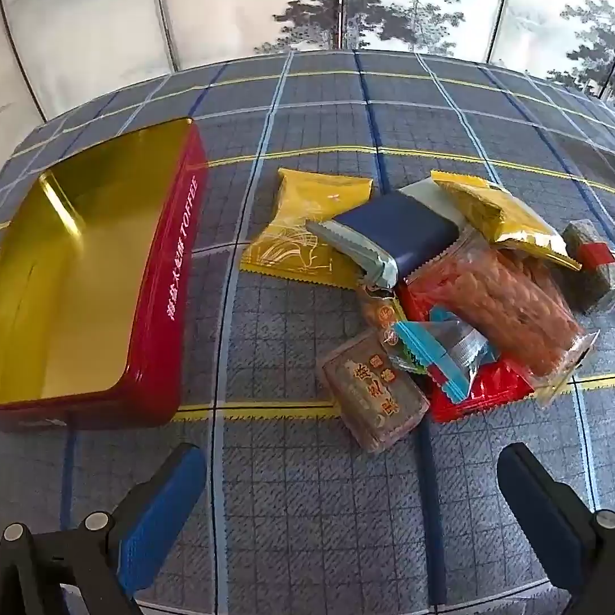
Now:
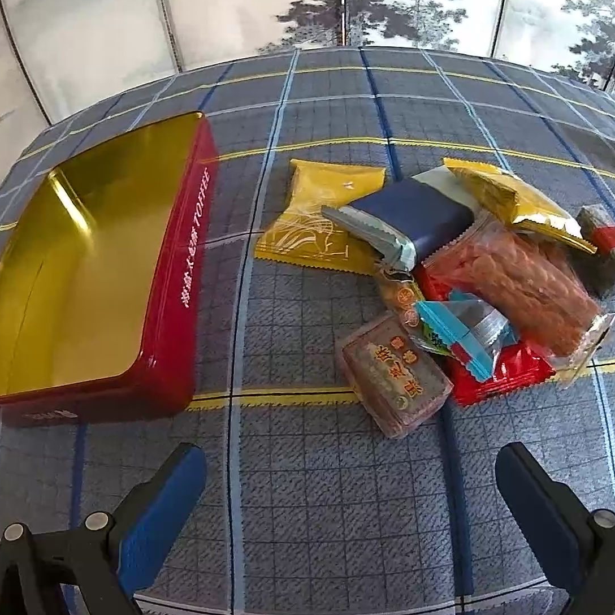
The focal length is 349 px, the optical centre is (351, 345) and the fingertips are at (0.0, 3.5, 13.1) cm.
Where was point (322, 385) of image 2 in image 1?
[303, 400]
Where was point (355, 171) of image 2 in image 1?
[343, 183]
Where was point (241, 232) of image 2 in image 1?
[227, 242]
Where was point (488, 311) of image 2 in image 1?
[466, 331]
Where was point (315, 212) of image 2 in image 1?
[300, 225]
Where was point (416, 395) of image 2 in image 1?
[393, 413]
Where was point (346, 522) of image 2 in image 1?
[325, 533]
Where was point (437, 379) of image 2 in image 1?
[415, 397]
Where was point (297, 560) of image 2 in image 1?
[277, 567]
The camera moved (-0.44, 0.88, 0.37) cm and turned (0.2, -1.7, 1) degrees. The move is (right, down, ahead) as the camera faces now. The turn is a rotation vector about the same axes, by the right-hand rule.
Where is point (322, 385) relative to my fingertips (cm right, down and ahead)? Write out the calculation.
In image 1: (303, 400)
Lens distortion: small
Without the rotation = (303, 400) rotated by (-0.2, 1.7, -1) degrees = (314, 402)
Parallax in y = 402 − 385 = 17 px
Pixels from centre = 402 − 345 = 57 px
Depth = (focal length × move down − pixels from centre × move ahead) / parallax = (349 × 0.88 − 57 × 0.37) / 17 = (307.12 − 21.09) / 17 = 286.03 / 17 = 16.8 cm
Right of the camera = (x − centre x) × depth / focal length = (322 − 351) × 16.8 / 349 = -1.4 cm
Down from the camera = (y − centre y) × depth / focal length = (385 − 345) × 16.8 / 349 = 1.9 cm
From the fingertips = (right, down, depth) − fingertips = (-1.4, 1.9, 16.8) − (0.0, 3.5, 13.1) = (-1.4, -1.6, 3.7) cm
Between the fingers? no
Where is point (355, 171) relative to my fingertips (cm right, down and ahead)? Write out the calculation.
In image 1: (343, 183)
Lens distortion: too large to triangulate
Depth by eye ≈ 22.2 cm
Right of the camera ≈ 0.3 cm
Down from the camera ≈ -12.1 cm
From the fingertips = (right, down, depth) − fingertips = (0.3, -12.1, 22.2) − (0.0, 3.5, 13.1) = (0.3, -15.6, 9.1) cm
Between the fingers? no
